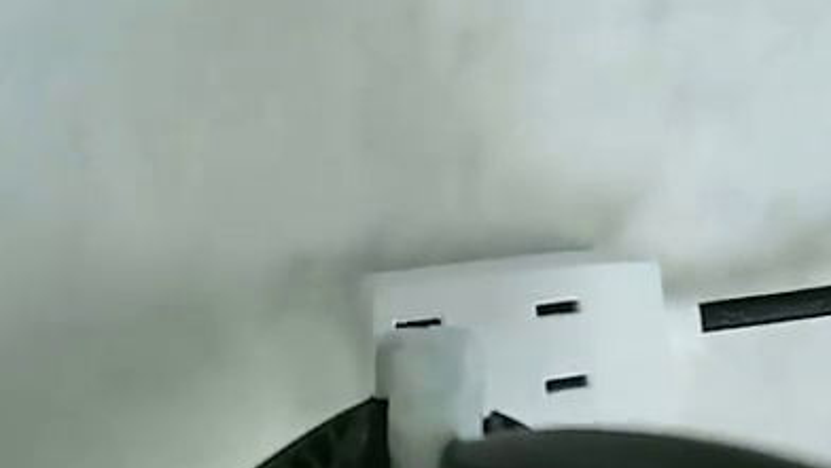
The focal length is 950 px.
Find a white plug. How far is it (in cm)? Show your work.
Pixel: (422, 409)
Edge pixels: (388, 425), (479, 422)
Span in the image = √((479 - 388)² + (425 - 422)²) = 91 px
Physical span ≈ 1.2 cm
Distance = focal length × physical span / span in the image = 950 × 1.2 / 91 = 12.5 cm
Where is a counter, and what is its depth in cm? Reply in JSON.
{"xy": [98, 90], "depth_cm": 15.8}
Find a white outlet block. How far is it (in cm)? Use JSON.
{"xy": [607, 346], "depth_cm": 14.7}
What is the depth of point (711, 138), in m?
0.17
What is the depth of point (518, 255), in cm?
16.6
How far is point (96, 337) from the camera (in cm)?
15.7
